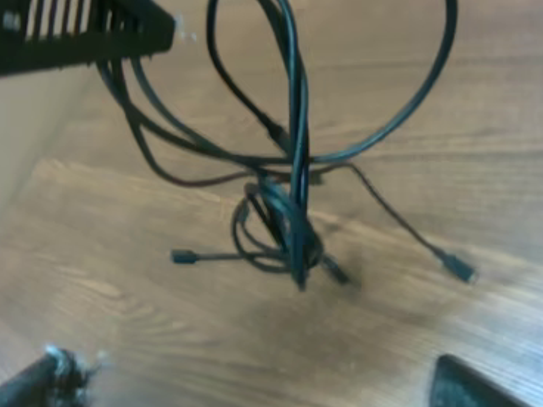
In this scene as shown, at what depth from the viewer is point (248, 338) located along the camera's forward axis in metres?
0.48

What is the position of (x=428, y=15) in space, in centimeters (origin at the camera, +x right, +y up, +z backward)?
(19.2, 23.0, -58.6)

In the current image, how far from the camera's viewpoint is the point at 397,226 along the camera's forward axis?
0.46 metres

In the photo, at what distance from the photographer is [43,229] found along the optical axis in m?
0.81

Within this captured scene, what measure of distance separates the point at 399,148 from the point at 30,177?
2.466ft

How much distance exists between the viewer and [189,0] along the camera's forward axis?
93.0cm

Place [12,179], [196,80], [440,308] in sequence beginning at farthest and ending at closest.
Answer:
[12,179]
[196,80]
[440,308]

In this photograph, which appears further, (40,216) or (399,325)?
(40,216)

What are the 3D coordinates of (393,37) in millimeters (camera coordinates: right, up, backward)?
(152, 208, -599)

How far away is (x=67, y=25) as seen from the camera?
0.18 m

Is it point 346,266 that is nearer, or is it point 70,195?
point 346,266

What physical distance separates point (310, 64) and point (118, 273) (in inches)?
15.23

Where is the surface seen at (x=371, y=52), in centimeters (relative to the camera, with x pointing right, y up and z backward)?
(12.6, 19.2, -60.7)

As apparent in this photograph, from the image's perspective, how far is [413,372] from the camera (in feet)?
1.26

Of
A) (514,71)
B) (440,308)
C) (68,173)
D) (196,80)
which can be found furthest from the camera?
(68,173)

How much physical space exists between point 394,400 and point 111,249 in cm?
44.9

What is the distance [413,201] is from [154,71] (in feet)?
2.00

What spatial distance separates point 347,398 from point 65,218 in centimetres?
57.6

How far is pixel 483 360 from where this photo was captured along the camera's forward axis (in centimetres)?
36.4

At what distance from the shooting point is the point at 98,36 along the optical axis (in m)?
0.18

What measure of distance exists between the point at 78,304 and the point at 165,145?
0.27 m

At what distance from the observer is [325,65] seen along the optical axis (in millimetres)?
641

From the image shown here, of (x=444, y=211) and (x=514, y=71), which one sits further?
(x=514, y=71)
